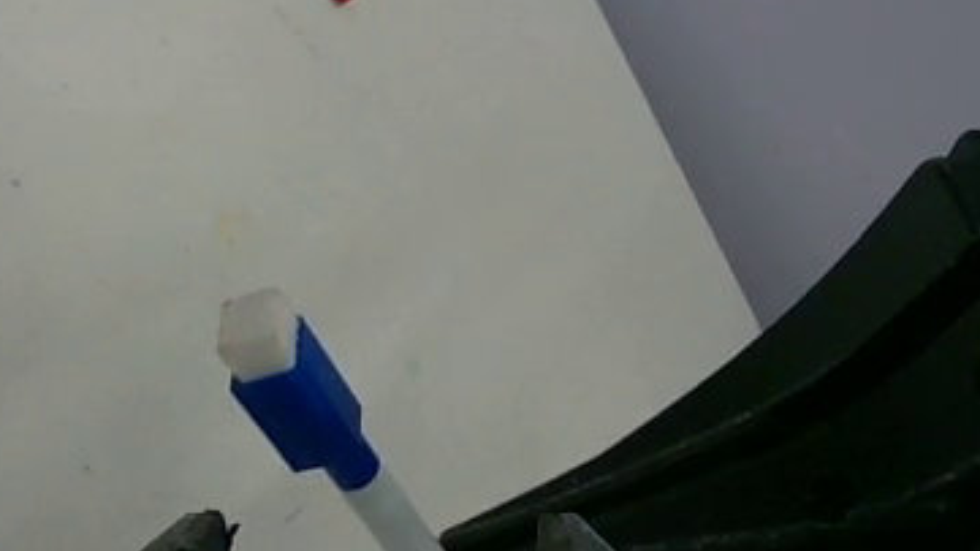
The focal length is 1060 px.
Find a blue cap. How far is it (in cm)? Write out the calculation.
Position in the image: (302, 405)
Opposite edges: (277, 446), (349, 389)
Apparent span = sqrt((349 - 277)**2 + (446 - 389)**2) = 92 px
True span ~ 1.4 cm
Distance = focal length * true span / apparent span = 1060 * 1.4 / 92 = 16.1 cm
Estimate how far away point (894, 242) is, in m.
0.17
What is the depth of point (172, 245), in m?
0.37
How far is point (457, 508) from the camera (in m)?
0.45
